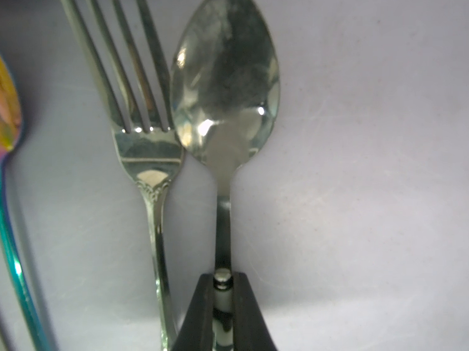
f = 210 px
In the camera picture, the vertical way to aim at the silver fork @ <148, 145> is up.
To grasp the silver fork @ <148, 145>, the jaws have to slide left.
The approach-axis offset between the TCP and the silver fork @ <148, 145> is 0.6 inches.
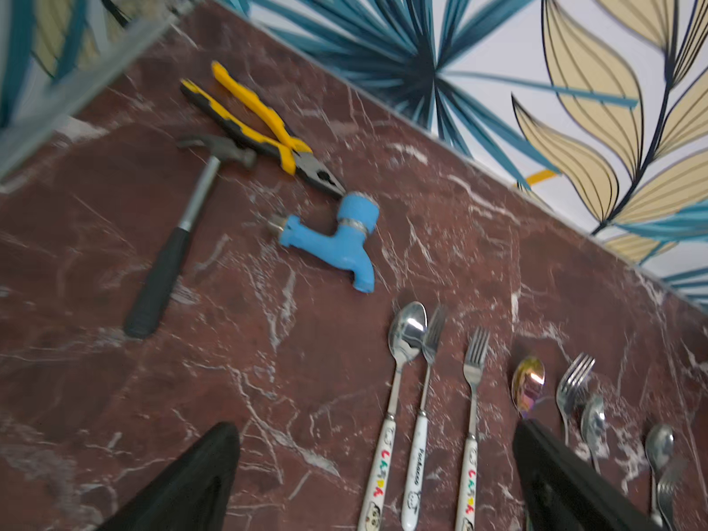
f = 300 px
To grasp the spoon @ <407, 328>, the jaws have to slide right.
The approach-axis offset between the TCP and the spoon @ <407, 328> is 6.2 inches.
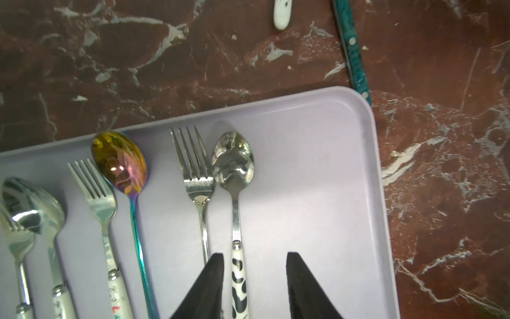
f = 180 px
To grasp the iridescent spoon @ <117, 155>, the jaws have to slide left.
The approach-axis offset between the TCP and the iridescent spoon @ <117, 155> is 2.5 inches.
